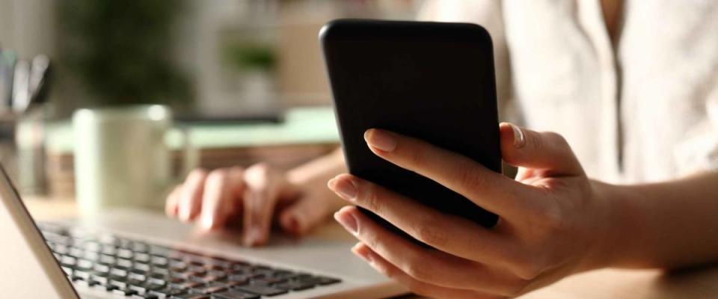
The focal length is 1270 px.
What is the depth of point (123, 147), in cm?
115.4
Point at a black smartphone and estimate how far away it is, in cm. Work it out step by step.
Location: (415, 100)
Endpoints: (358, 19), (497, 218)
Apparent size = √((497 − 358)² + (218 − 19)²) = 243 px
True size ≈ 13.1 cm
Depth = focal length × true size / apparent size = 1270 × 13.1 / 243 = 68.5 cm
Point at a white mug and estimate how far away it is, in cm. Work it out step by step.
Location: (125, 157)
Endpoints: (75, 185), (185, 131)
Apparent size = √((185 − 75)² + (185 − 131)²) = 123 px
True size ≈ 11.2 cm
Depth = focal length × true size / apparent size = 1270 × 11.2 / 123 = 115.6 cm
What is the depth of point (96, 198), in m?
1.169
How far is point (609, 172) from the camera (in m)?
1.122
